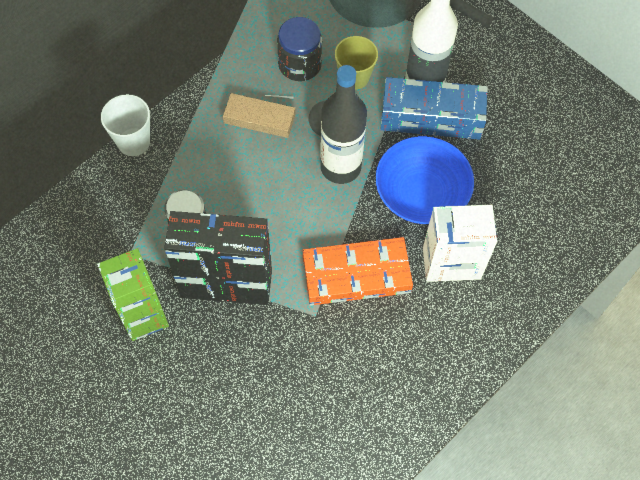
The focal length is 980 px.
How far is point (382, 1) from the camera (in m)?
1.857
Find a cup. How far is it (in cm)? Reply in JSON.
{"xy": [127, 122], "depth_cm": 181.7}
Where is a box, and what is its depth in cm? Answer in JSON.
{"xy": [357, 271], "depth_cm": 168.1}
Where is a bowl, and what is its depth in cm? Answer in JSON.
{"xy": [423, 178], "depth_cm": 179.7}
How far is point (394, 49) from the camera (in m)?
1.914
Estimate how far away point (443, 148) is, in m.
1.784
